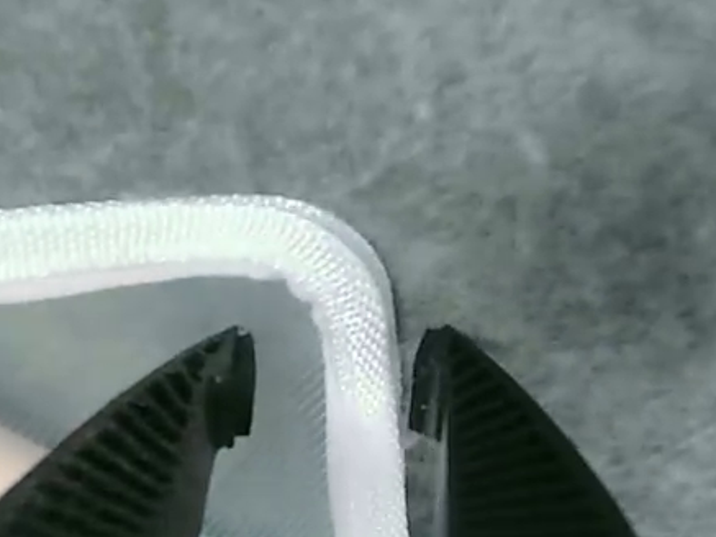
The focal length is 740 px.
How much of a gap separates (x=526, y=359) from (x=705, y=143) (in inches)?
1.52

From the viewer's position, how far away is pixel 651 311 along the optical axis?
10.9cm

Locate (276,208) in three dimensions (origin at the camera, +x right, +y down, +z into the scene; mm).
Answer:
(-11, -8, 99)

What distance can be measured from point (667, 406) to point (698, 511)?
0.087ft

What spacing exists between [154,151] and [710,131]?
6.9cm

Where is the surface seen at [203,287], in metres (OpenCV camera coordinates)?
(-0.023, 0.003, 0.108)

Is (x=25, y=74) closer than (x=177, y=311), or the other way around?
(x=25, y=74)

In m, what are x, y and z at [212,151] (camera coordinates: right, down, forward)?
(-0.019, -0.015, 0.094)

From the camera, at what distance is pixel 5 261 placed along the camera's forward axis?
99 mm

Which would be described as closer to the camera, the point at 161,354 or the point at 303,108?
the point at 303,108

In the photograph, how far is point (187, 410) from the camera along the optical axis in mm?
102

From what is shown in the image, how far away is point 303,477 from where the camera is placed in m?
0.13

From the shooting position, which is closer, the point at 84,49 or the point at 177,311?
the point at 84,49

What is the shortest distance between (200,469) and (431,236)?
0.04 m

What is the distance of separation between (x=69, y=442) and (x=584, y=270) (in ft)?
0.24

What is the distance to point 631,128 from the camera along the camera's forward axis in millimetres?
94

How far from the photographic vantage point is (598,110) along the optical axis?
9.2 cm

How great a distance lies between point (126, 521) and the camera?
8.5 centimetres

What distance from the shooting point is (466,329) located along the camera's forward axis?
0.365 feet

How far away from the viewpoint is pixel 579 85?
3.57 inches
